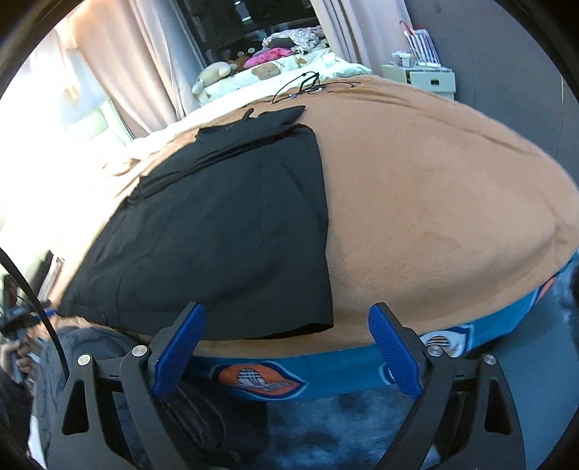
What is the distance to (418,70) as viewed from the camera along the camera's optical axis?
1077 mm

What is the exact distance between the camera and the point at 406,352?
0.232 feet

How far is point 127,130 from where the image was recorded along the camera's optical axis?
1.495 meters

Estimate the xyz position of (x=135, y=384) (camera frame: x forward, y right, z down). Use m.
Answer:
(0.050, -0.048, 0.046)

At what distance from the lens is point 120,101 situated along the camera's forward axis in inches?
49.64

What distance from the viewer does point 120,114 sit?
1.368 m

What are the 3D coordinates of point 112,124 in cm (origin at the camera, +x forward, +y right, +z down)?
(134.9, -152.5, -103.1)

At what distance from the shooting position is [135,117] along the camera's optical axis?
1413 millimetres

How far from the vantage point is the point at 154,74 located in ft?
3.896

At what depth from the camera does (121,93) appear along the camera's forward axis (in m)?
1.217

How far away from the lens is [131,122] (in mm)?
1446

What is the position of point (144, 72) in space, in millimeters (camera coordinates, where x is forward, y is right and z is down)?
(1143, -1110, -1328)
